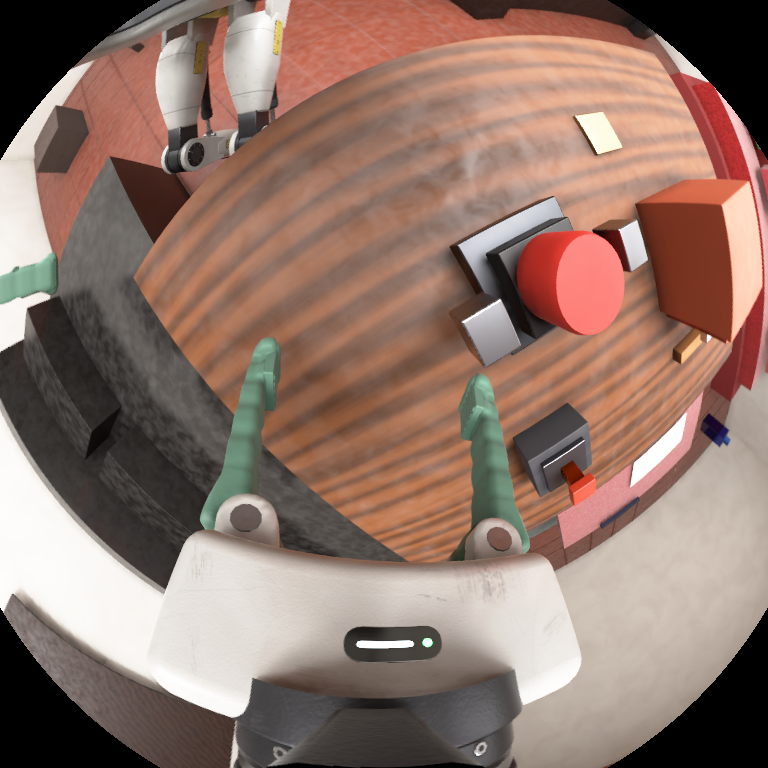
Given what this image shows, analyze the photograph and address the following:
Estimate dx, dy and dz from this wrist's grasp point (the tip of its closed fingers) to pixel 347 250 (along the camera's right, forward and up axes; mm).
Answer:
(-30, 66, 127)

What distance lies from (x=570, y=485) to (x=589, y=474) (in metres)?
0.031

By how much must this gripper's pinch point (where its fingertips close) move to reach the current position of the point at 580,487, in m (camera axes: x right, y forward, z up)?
(0.246, 0.071, -0.132)

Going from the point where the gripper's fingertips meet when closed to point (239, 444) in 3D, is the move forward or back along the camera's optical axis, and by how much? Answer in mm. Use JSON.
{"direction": "back", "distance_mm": 90}

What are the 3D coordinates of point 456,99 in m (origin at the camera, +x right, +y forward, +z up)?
(0.078, 0.161, 0.304)

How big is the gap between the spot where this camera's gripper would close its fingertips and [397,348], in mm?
119

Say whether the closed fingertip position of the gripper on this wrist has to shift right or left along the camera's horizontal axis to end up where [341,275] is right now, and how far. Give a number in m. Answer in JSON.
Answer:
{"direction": "left", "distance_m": 0.037}

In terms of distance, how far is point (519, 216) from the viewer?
199 mm

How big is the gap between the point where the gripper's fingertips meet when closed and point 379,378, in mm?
128

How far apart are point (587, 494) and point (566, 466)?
0.051 meters

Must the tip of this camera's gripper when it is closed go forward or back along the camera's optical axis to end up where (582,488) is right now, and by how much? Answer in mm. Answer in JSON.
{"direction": "forward", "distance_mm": 69}

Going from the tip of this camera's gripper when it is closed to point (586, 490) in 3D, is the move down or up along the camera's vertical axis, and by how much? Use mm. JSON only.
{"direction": "down", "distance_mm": 138}

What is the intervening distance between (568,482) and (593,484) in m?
0.037

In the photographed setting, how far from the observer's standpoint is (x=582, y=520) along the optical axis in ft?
3.659

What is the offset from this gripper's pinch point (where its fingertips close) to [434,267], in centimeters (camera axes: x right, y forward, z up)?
(5.7, 7.4, 11.3)

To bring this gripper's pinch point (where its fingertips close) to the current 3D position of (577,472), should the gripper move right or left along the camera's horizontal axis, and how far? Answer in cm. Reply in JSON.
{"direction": "right", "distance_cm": 25.8}

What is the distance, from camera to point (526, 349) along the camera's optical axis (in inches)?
11.44

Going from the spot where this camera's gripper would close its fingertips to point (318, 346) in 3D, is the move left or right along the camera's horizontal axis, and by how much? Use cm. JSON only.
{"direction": "left", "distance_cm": 6.6}

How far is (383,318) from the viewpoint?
0.274 m

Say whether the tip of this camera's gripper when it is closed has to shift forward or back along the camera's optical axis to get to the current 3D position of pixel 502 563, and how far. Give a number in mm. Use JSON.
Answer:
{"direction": "back", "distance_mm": 123}
